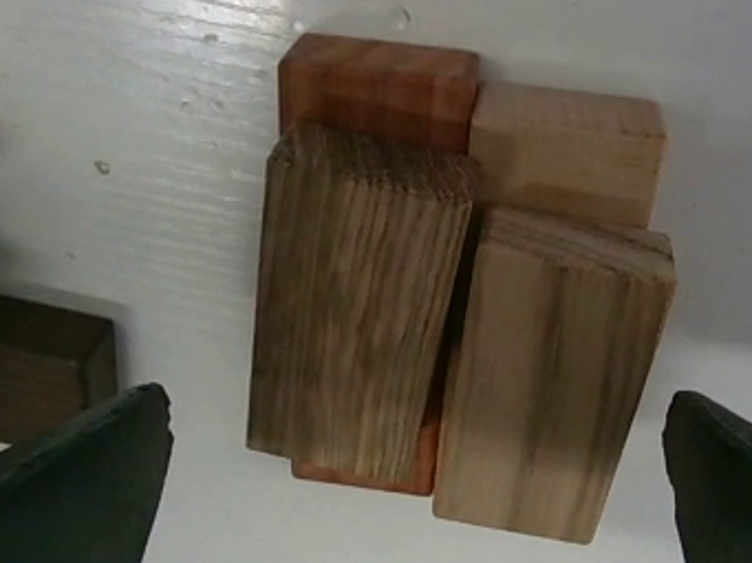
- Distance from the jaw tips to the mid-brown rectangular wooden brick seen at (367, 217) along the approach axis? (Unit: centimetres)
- 1 cm
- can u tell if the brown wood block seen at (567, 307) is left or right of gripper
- Right
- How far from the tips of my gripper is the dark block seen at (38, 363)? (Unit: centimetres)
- 8 cm
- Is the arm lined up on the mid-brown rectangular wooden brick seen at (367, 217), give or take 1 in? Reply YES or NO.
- NO
